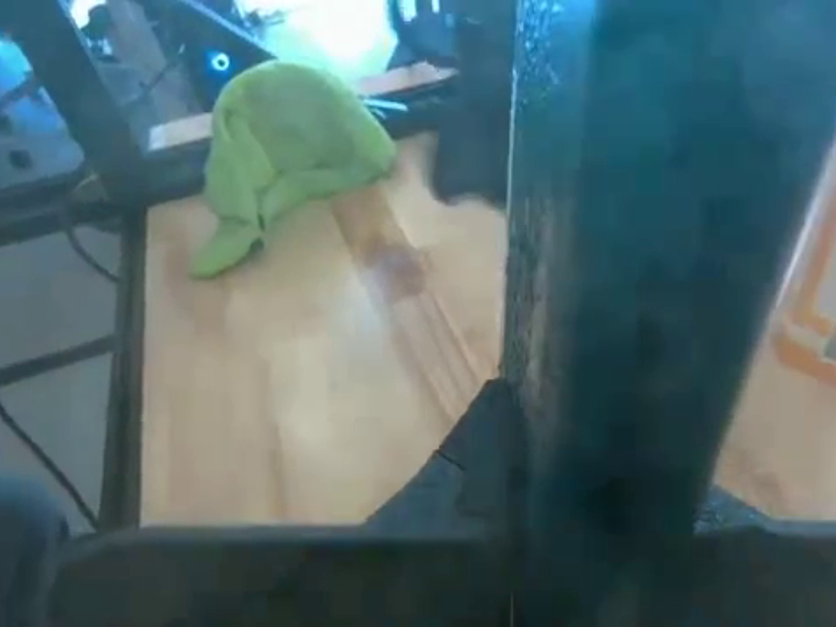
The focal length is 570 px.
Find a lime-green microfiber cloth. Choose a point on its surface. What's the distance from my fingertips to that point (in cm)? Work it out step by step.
Where the fingertips would meet: pixel (550, 414), depth ≈ 10.9 cm
Lime-green microfiber cloth: pixel (302, 146), depth ≈ 48.5 cm
Forward = object depth − fingertip depth = 48.5 − 10.9 = 37.6 cm
Right of the fingertips ≈ -17.4 cm
Down from the fingertips ≈ -16.4 cm
Straight-line distance = √(forward² + right² + down²) = √(37.6² + (-17.4)² + (-16.4)²) = 44.6 cm
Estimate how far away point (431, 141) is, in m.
0.575
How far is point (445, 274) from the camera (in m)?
0.426
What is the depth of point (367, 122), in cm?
50.0
